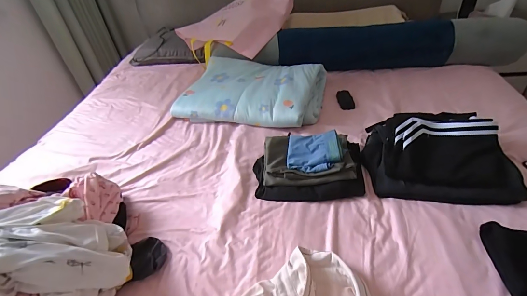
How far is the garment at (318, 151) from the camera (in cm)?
76.9
